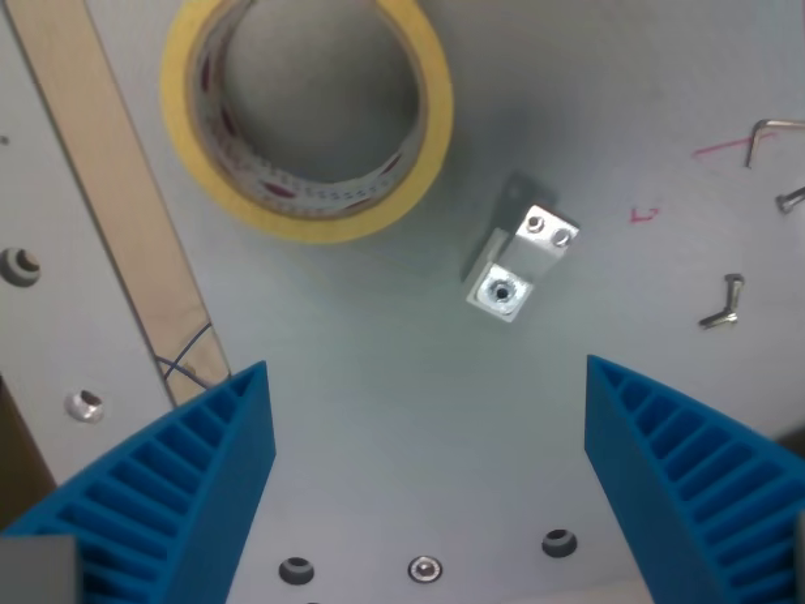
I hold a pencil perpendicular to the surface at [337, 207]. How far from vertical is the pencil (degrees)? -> 88
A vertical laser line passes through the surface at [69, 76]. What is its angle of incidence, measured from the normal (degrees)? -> 0
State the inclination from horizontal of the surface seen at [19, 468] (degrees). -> 2
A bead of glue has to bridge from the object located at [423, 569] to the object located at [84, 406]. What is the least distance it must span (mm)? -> 171
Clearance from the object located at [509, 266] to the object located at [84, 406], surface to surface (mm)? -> 181
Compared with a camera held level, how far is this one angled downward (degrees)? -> 68
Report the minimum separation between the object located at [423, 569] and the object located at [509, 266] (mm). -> 148
